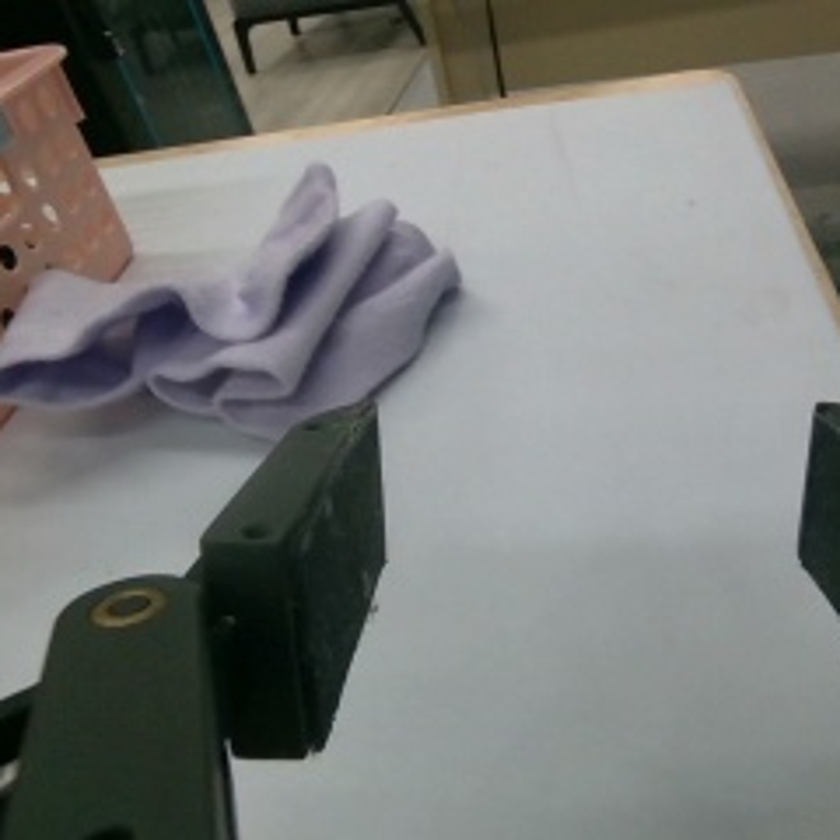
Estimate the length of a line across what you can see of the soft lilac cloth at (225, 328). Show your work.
Actual span ≈ 12.5 cm
Endpoints: (33, 405), (433, 246)
Span in the image = sqrt((433 - 33)^2 + (405 - 246)^2) = 430 px
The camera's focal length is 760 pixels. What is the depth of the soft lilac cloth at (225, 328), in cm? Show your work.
Depth = focal length * actual span / span in the image = 760 * 12.5 / 430 = 22.1 cm
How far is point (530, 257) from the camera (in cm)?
27.5
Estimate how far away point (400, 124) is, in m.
0.399
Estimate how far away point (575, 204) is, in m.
0.301
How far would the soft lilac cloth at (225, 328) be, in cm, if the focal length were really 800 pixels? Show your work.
Depth = focal length * actual span / span in the image = 800 * 12.5 / 430 = 23.3 cm
